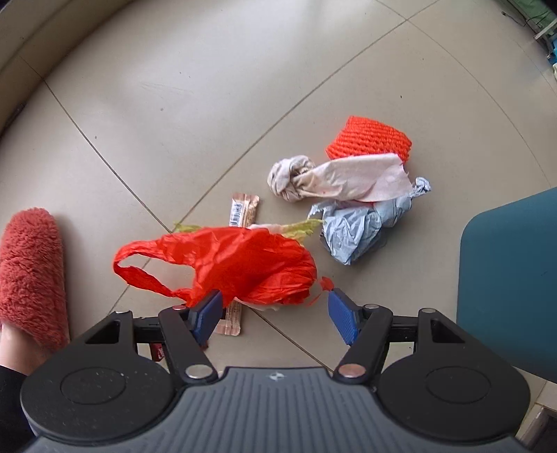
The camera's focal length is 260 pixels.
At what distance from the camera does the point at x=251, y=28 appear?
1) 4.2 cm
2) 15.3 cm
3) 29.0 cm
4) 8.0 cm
3
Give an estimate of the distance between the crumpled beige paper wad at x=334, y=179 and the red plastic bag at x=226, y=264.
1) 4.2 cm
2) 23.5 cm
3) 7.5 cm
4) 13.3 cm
4
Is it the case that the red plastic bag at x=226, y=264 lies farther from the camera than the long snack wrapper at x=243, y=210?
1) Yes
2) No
2
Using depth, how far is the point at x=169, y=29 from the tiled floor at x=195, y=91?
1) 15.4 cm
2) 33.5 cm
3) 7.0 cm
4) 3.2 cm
1
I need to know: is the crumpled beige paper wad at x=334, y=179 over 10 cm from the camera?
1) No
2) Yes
2
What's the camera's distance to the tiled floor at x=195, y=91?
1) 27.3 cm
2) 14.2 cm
1
